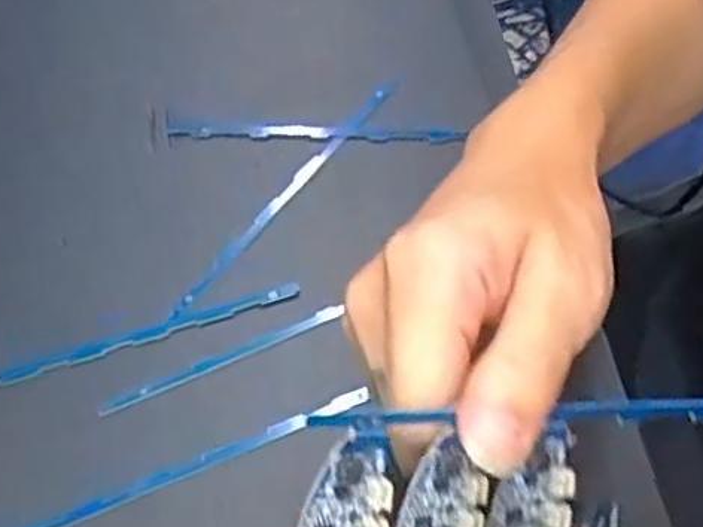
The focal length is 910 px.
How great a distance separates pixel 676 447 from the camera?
15.16 inches

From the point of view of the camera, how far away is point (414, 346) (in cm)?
23.0

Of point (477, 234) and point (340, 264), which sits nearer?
point (477, 234)

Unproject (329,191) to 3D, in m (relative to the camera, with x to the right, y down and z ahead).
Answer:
(-0.009, -0.031, 0.389)

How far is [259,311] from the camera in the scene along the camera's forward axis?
14.35 inches

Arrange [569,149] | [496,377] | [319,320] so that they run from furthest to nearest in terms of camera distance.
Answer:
[319,320] → [569,149] → [496,377]

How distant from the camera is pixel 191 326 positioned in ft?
1.195

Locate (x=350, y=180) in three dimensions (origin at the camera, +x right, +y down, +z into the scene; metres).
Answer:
(0.000, -0.035, 0.392)

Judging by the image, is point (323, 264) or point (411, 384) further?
point (323, 264)

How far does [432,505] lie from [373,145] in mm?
209

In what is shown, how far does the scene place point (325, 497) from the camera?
210 millimetres

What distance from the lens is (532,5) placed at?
4.494 ft

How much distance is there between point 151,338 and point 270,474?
72 mm

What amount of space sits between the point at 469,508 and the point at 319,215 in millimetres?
184

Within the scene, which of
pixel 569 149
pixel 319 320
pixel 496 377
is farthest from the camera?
pixel 319 320

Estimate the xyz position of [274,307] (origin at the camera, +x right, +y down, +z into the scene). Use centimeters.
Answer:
(-3.1, 1.8, 36.5)

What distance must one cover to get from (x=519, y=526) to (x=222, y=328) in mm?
165

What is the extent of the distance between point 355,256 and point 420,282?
145 mm

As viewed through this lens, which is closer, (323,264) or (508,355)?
(508,355)

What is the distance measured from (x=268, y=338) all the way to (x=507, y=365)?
6.16 inches

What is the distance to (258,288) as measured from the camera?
369mm

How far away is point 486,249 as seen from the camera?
0.235 meters

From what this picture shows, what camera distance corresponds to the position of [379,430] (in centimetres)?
21.4
